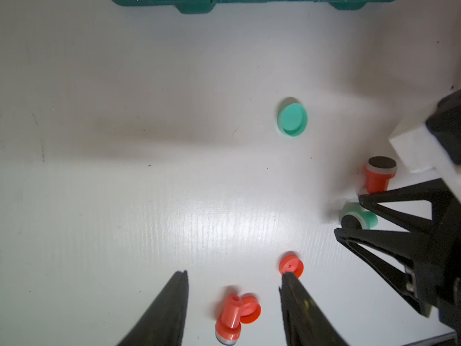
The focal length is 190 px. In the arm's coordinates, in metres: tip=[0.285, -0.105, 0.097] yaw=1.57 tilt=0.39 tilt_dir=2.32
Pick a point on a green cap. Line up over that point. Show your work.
Green cap: pixel (292, 117)
Going straight down, the gripper lands at: (207, 212)
Offset right in the image ≈ 0.076 m
Offset up in the image ≈ 0.078 m
Image right, in the arm's axes = (cos(yaw), sin(yaw)) = (cos(1.57), sin(1.57)) = (0.001, 1.000)
Image up, in the arm's axes = (-sin(yaw), cos(yaw)) = (-1.000, 0.001)
Move = offset right × image right + offset up × image up = 0.076 × (0.001, 1.000) + 0.078 × (-1.000, 0.001) = (-0.078, 0.076) m
New position = tip + move = (0.285, -0.105) + (-0.078, 0.076) = (0.207, -0.029) m
Length of the move = √((-0.078)² + 0.076²) = 0.109 m
Already lined up (within 0.02 m)? 0.109 ≥ 0.02, so no
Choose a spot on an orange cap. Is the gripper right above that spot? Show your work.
Orange cap: pixel (290, 264)
Going straight down, the gripper lands at: (207, 212)
Offset right in the image ≈ 0.088 m
Offset up in the image ≈ -0.068 m
Image right, in the arm's axes = (cos(yaw), sin(yaw)) = (cos(1.57), sin(1.57)) = (0.001, 1.000)
Image up, in the arm's axes = (-sin(yaw), cos(yaw)) = (-1.000, 0.001)
Move = offset right × image right + offset up × image up = 0.088 × (0.001, 1.000) + (-0.068) × (-1.000, 0.001) = (0.068, 0.088) m
New position = tip + move = (0.285, -0.105) + (0.068, 0.088) = (0.353, -0.017) m
Length of the move = √(0.068² + 0.088²) = 0.111 m
Lined up (within 0.02 m)? 0.111 ≥ 0.02, so no
